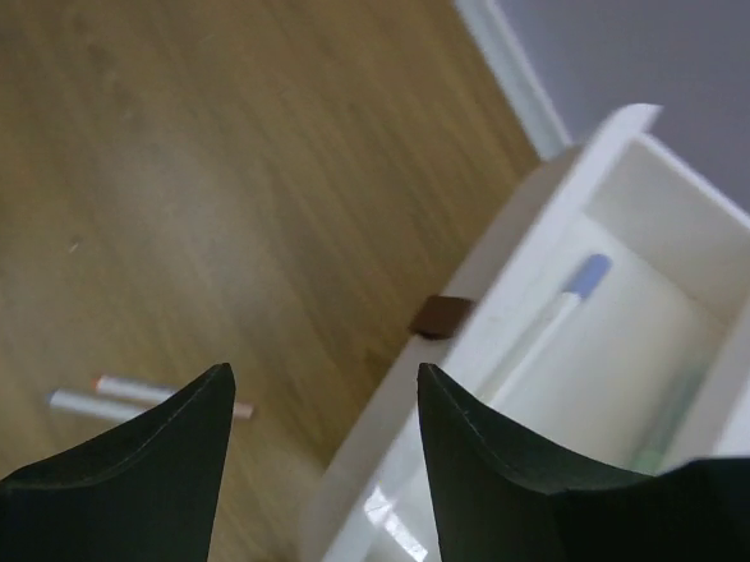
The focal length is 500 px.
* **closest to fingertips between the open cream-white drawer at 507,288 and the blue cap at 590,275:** The open cream-white drawer
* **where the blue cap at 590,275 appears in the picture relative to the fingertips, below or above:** Above
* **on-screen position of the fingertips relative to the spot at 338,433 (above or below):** Above
